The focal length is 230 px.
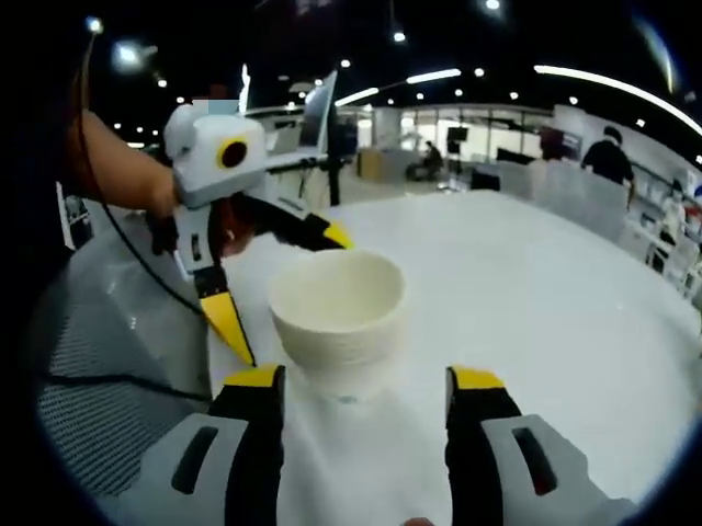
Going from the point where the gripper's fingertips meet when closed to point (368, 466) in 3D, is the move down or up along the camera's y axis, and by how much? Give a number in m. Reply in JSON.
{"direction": "down", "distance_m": 0.082}

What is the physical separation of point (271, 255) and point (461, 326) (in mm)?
319

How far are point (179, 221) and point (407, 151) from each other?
592.7 cm

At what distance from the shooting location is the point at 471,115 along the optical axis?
444.9 cm

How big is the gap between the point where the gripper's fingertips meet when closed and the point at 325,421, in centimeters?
7.8

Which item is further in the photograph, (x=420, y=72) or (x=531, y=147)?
(x=531, y=147)

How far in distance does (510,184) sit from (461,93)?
170.24 inches

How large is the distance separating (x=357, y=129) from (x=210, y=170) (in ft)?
20.833

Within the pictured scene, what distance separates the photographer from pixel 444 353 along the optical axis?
20.7 cm

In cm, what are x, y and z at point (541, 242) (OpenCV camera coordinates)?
(45.4, -6.1, 46.4)

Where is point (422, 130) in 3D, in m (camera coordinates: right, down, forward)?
(1.577, -3.584, 5.240)

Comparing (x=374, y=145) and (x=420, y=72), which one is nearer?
(x=420, y=72)

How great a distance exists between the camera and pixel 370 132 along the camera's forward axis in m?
5.365

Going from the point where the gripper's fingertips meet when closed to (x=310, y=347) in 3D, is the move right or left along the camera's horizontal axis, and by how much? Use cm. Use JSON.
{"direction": "left", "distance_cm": 3.4}

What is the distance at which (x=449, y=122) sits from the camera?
4828 mm

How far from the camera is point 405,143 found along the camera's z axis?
17.072 feet

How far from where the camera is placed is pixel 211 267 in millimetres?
138

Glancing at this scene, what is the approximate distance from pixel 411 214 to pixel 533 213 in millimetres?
579

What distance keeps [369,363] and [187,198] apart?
0.170 metres

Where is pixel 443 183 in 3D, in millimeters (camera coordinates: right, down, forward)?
(1968, -2033, 5186)

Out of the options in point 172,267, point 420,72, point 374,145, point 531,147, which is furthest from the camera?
point 374,145

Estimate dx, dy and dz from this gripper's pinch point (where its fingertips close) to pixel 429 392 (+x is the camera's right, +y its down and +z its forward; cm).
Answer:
(4.5, 5.1, 4.3)

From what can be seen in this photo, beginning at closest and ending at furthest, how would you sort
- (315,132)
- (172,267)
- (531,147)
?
(172,267) < (315,132) < (531,147)

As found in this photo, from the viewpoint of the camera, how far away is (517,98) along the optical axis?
337.6 centimetres

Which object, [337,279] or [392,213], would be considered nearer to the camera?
[337,279]

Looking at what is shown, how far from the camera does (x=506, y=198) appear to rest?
904 mm

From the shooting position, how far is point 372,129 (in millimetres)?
5331
